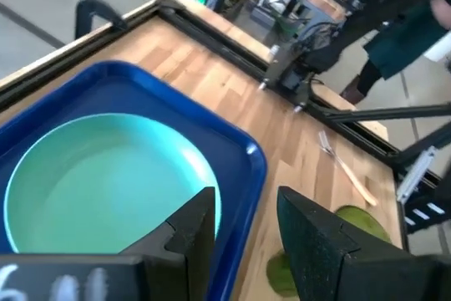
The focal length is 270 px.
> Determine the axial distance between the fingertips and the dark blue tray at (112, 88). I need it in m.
That'd be 0.387 m.
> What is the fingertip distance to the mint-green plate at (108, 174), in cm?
About 31.7 cm.
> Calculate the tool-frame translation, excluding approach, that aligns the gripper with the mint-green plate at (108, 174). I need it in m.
Shift 0.173 m to the left and 0.101 m down.
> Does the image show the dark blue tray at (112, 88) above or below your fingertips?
In the image, the dark blue tray at (112, 88) is above the fingertips.
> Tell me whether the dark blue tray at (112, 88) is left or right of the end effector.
It's left for the dark blue tray at (112, 88).
